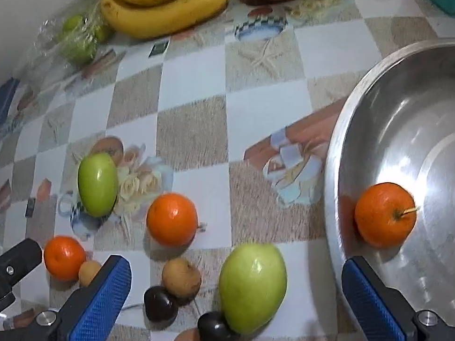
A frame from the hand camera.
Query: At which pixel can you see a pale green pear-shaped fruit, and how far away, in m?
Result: column 252, row 294, 0.143m
